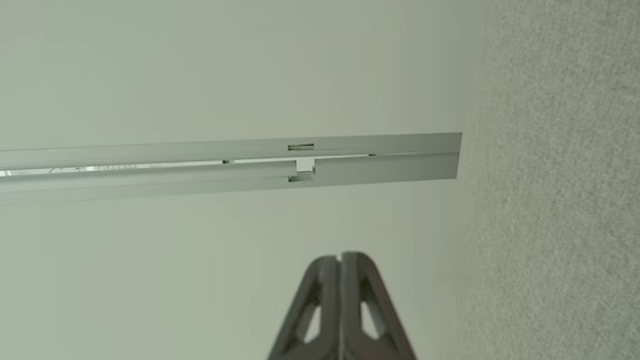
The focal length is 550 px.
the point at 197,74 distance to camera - 28 inches
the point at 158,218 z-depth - 31 inches
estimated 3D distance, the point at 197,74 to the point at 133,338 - 19 inches
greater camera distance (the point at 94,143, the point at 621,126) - The point at 94,143
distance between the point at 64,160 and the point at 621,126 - 28 inches
